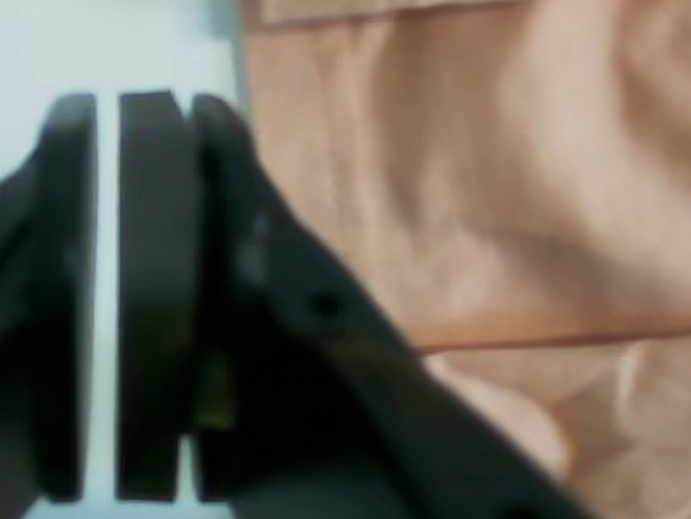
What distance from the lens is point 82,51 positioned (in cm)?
19.4

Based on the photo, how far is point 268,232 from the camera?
9.6cm

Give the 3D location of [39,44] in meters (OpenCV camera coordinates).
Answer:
(-0.066, -0.047, 0.196)

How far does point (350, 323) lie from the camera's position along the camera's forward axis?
8.6 cm

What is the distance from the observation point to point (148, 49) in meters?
0.190

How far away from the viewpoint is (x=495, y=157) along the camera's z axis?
177 millimetres

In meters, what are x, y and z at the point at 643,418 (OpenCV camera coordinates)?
(0.050, 0.027, 0.182)

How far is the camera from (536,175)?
0.177 m

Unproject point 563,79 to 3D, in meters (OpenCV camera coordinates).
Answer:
(0.036, -0.031, 0.172)

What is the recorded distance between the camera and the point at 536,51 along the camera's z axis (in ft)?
0.562

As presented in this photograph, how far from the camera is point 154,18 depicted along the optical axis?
18.9 cm

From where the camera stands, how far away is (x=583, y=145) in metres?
0.175
